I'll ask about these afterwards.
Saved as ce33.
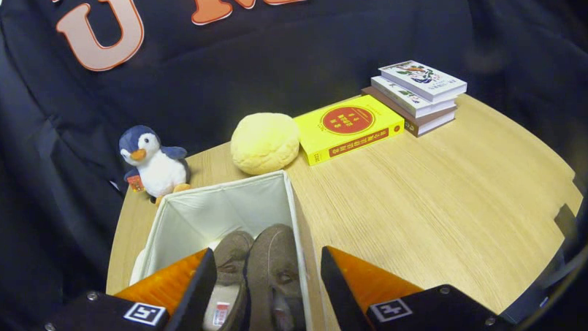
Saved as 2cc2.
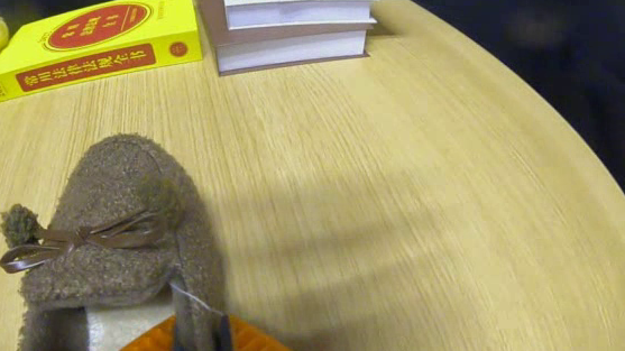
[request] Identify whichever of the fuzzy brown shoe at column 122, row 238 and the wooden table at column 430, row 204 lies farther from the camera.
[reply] The wooden table.
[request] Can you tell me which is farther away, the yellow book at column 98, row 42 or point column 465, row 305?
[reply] The yellow book at column 98, row 42.
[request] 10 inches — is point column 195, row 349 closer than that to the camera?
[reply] Yep.
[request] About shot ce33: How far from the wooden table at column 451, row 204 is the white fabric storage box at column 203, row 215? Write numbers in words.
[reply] Seventeen inches.
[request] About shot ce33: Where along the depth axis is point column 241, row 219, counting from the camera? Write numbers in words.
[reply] Fifteen inches.
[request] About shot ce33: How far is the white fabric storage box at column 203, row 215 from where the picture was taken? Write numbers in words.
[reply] Fourteen inches.
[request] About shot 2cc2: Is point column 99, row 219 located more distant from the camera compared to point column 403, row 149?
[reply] Nope.
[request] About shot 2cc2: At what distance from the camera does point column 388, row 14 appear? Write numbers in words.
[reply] Nineteen inches.
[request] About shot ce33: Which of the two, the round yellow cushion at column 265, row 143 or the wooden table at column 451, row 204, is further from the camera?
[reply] The round yellow cushion.
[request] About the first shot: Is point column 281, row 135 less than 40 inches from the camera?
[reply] Yep.
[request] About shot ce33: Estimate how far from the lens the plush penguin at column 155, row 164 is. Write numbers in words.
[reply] Twenty inches.
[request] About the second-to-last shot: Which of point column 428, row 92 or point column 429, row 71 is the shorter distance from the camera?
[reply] Point column 428, row 92.
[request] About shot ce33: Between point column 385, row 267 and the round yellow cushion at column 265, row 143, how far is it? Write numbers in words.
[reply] Fourteen inches.
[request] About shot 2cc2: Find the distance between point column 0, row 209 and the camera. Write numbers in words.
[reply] Eight inches.
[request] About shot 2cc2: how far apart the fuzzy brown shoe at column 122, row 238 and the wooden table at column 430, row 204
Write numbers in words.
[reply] Seven inches.
